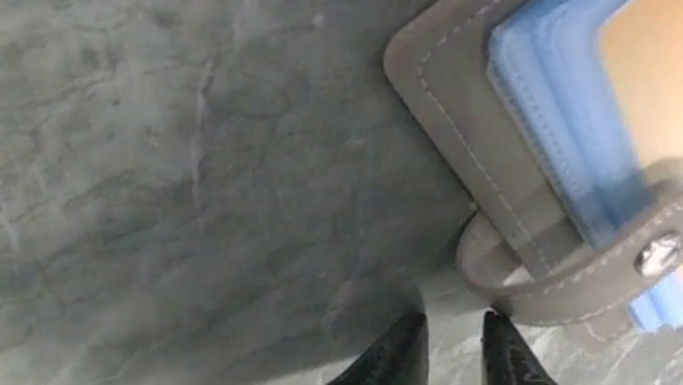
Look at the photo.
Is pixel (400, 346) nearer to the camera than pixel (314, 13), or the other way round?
Pixel (314, 13)

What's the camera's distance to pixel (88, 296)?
4.6 inches

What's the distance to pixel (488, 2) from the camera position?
4.1 inches

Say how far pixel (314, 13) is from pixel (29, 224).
1.8 inches

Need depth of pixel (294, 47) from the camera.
4.1 inches

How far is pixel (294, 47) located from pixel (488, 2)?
1.0 inches

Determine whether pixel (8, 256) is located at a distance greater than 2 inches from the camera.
Yes

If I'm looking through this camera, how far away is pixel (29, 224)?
4.2 inches

